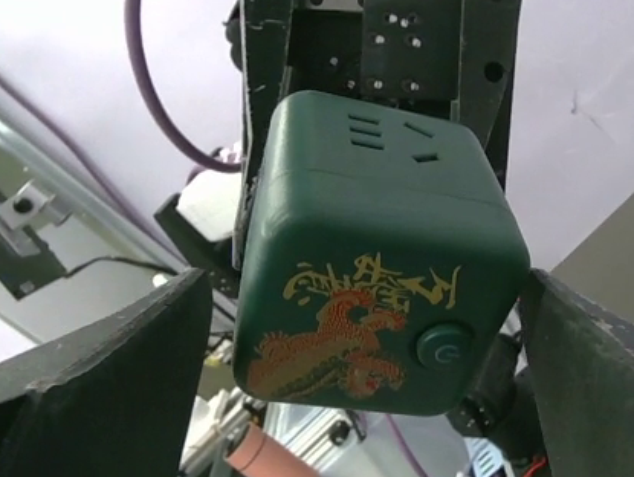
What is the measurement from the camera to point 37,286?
0.777 meters

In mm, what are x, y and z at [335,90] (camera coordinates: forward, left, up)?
(252, -8, 63)

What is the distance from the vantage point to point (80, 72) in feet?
2.671

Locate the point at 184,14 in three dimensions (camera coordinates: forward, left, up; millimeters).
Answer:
(771, 170, 288)

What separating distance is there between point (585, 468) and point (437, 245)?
1.83 inches

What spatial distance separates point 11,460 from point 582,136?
0.848 meters

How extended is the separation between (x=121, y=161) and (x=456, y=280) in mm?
801

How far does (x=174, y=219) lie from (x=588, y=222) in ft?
1.983

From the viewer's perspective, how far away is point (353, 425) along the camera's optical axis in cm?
94.6

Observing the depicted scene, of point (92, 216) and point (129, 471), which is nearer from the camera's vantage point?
point (129, 471)

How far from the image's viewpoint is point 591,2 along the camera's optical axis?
2.407 feet

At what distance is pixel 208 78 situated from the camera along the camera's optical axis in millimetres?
796

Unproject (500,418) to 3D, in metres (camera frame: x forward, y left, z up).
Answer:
(0.554, -0.171, -0.167)

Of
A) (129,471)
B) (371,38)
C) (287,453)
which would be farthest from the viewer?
(287,453)

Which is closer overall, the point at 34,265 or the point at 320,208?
the point at 320,208

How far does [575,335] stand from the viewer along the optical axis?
0.105 metres

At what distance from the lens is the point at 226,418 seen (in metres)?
1.457

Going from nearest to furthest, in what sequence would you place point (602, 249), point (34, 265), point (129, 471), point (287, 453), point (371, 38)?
point (129, 471) < point (371, 38) < point (602, 249) < point (34, 265) < point (287, 453)

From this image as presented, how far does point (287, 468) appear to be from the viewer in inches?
36.39

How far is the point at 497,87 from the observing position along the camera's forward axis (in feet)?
0.669

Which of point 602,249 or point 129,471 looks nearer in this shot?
point 129,471

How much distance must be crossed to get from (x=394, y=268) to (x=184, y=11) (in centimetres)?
74.2

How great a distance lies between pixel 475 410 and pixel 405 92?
1.278ft
